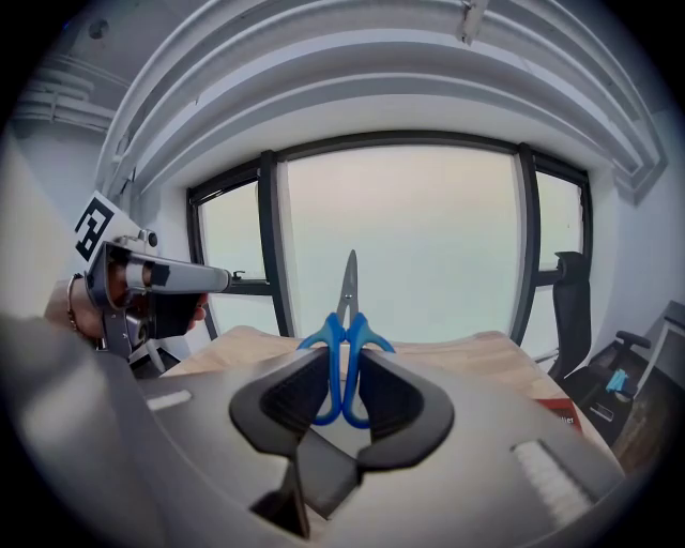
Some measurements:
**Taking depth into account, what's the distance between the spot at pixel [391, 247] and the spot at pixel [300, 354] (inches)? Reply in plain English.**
Straight-line distance, the spot at pixel [391, 247] to the spot at pixel [300, 354]: 35.3 inches.

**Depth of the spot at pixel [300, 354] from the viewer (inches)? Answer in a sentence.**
Along the camera's viewing axis, the spot at pixel [300, 354] is 3.6 inches out.

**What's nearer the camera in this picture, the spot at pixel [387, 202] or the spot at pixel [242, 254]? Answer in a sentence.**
In the depth comparison of the spot at pixel [387, 202] and the spot at pixel [242, 254], the closer one is the spot at pixel [387, 202].

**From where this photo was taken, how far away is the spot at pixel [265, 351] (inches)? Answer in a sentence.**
The depth of the spot at pixel [265, 351] is 23.9 inches.

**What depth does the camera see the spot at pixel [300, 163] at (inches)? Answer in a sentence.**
The photo places the spot at pixel [300, 163] at a depth of 35.7 inches.

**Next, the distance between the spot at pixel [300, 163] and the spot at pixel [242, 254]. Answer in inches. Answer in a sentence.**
Between the spot at pixel [300, 163] and the spot at pixel [242, 254], the distance is 30.7 inches.

